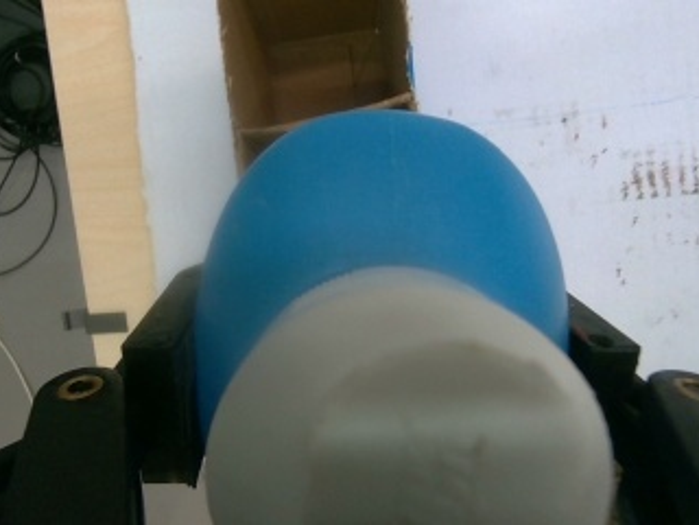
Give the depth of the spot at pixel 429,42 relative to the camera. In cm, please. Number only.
40.7

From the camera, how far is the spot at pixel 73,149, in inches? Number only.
17.5

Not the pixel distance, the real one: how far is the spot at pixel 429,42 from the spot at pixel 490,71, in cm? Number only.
5.7

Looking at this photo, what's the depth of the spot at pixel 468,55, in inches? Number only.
16.0

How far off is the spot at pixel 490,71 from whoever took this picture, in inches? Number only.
16.1

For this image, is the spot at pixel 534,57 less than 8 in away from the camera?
Nope

